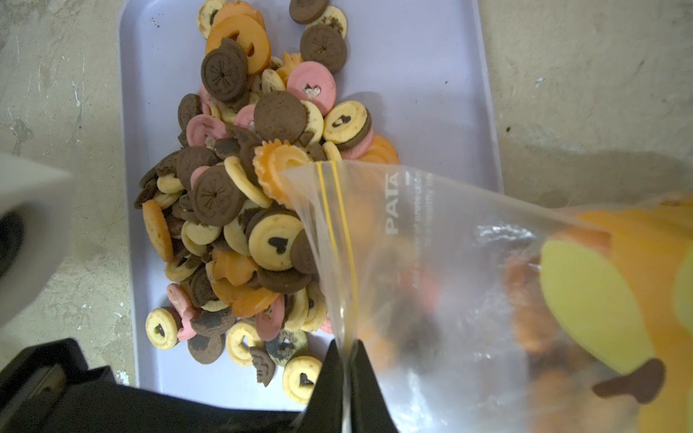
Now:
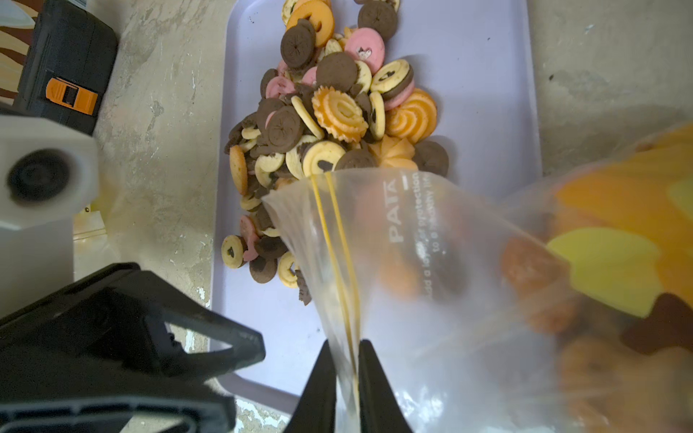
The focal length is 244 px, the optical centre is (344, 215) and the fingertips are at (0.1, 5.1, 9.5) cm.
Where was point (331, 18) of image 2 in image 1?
[266, 41]
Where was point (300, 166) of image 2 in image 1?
[245, 242]
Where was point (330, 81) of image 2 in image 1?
[274, 127]
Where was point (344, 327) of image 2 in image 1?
out of view
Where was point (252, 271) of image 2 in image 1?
[192, 350]
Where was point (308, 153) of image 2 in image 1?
[254, 230]
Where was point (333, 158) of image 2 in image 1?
[288, 234]
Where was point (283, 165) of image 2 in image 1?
[221, 237]
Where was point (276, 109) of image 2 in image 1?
[203, 165]
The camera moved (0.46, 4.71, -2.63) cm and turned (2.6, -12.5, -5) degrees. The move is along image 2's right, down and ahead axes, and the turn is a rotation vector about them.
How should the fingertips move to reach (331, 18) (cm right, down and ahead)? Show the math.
Same point in image 1: (266, 41)
Lens distortion: small, but non-square pixels can throw off triangulation
Depth by eye ≈ 19.8 cm
Right of the camera ≈ -1.1 cm
Down from the camera ≈ -15.0 cm
Offset = (right, down, depth) − fingertips = (-1.1, -15.0, 19.8) − (0.1, 5.1, 9.5) = (-1.2, -20.1, 10.3) cm
Between the fingers? no
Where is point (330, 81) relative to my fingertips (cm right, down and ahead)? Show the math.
Same point in image 1: (274, 127)
Lens distortion: small, but non-square pixels can throw off triangulation
Depth by eye ≈ 17.6 cm
Right of the camera ≈ -1.0 cm
Down from the camera ≈ -9.0 cm
Offset = (right, down, depth) − fingertips = (-1.0, -9.0, 17.6) − (0.1, 5.1, 9.5) = (-1.1, -14.1, 8.1) cm
Between the fingers? no
